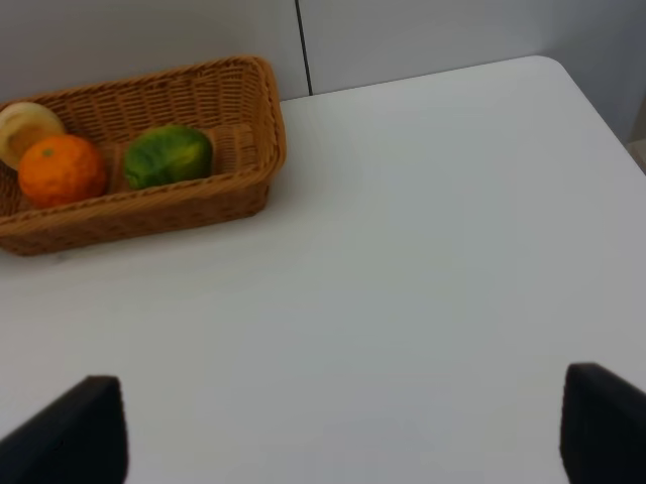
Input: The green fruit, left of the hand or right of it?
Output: Left, I think.
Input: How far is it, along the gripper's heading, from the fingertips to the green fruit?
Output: 41.9 cm in the pointing direction.
